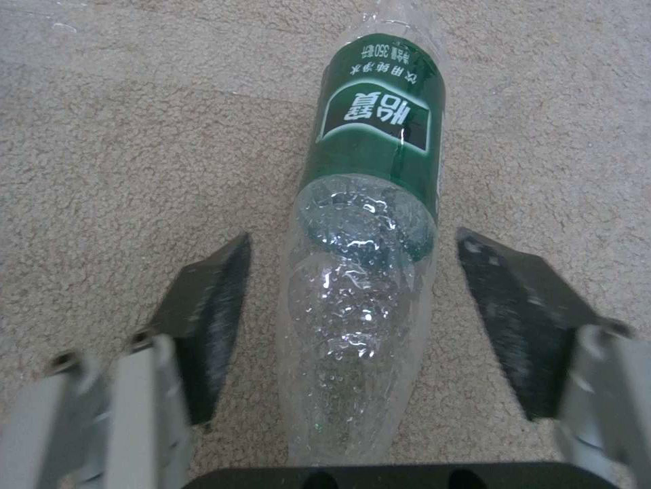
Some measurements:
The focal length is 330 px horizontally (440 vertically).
Is the separation between the spot at pixel column 323, row 136 and the camera under 9.3cm? (Y/N) -> N
